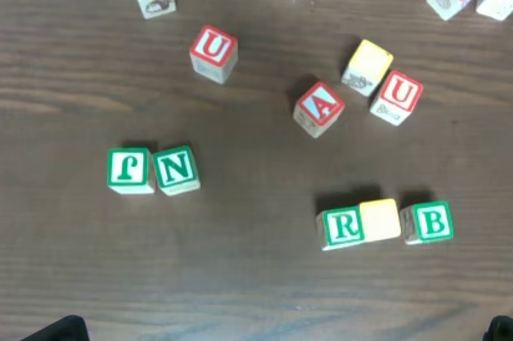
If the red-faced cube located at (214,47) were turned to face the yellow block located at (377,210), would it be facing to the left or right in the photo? Right.
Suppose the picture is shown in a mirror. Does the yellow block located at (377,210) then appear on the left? Yes.
